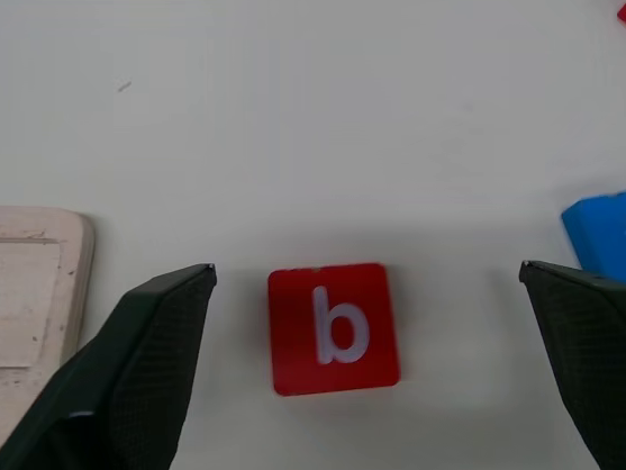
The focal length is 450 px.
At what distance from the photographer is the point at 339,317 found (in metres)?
0.111

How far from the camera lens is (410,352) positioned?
11.7 centimetres

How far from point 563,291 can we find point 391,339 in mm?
42

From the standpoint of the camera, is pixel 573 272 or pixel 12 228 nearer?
pixel 573 272

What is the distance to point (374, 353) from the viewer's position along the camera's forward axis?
0.359 ft

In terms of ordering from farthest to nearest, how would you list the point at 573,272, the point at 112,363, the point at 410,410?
the point at 410,410 → the point at 573,272 → the point at 112,363

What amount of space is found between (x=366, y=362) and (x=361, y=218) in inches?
1.68

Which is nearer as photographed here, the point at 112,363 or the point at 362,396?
the point at 112,363

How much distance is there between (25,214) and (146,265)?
3.7 cm

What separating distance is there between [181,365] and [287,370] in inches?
1.26

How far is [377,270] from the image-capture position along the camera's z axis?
117 mm

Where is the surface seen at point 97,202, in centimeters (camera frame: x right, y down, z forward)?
(-6.3, -0.9, 13.0)

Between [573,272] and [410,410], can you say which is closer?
[573,272]

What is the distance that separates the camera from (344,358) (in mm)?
108

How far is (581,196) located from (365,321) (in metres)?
0.081

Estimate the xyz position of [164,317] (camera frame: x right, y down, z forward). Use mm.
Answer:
(-24, 14, 74)

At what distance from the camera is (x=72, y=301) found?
118mm

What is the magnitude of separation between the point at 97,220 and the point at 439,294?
100 millimetres

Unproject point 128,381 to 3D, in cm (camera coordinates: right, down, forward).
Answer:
(-2.6, 2.0, 6.2)

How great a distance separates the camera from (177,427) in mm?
78

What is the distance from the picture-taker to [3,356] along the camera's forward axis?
11.3 cm

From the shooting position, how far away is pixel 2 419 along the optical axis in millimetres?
108

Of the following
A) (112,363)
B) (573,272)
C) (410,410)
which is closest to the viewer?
(112,363)
